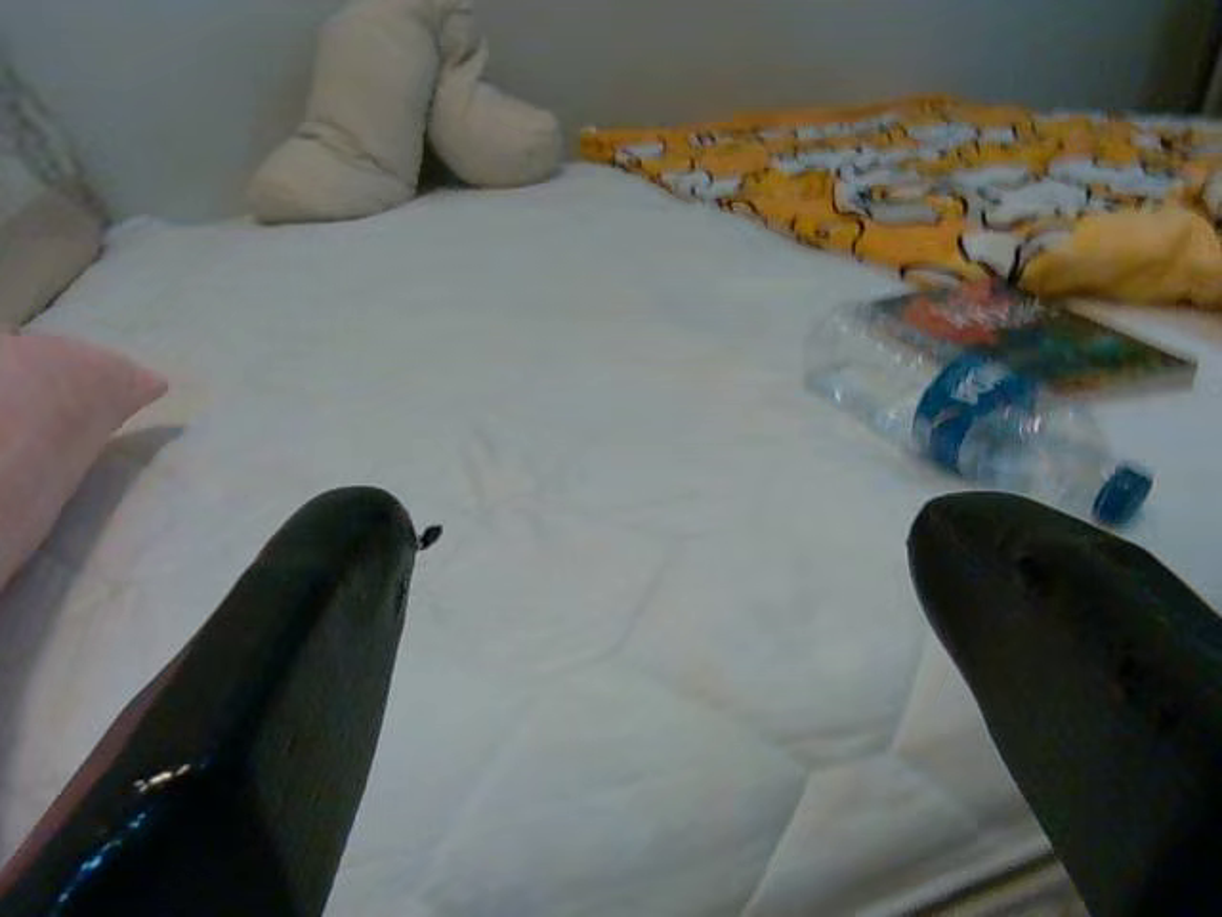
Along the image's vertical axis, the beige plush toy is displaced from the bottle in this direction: up.
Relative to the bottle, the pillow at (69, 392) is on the left in the image.
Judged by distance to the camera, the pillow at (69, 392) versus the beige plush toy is closer.
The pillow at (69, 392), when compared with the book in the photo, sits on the left.
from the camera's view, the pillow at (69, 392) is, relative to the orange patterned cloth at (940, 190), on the left.
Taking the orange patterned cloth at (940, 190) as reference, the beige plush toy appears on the left side in the photo.
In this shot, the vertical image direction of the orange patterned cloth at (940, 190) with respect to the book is up.
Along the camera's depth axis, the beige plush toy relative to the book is farther.
